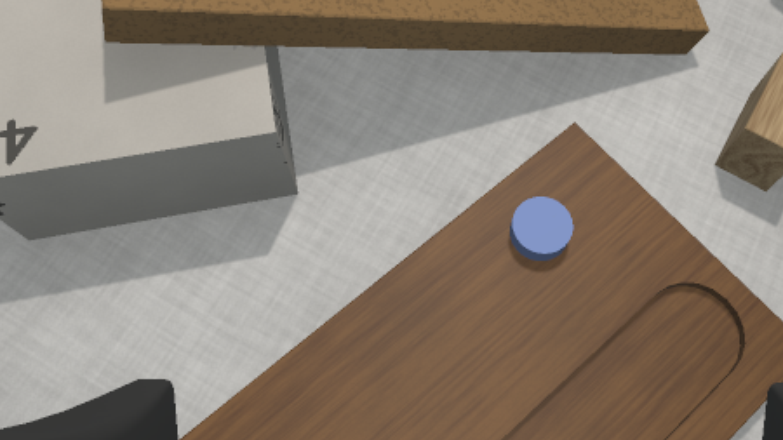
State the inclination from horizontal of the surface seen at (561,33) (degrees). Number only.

89

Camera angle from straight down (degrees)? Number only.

21

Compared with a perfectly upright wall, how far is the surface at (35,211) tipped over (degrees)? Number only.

0

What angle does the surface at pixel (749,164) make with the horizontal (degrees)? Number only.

90

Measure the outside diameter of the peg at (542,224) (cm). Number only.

2

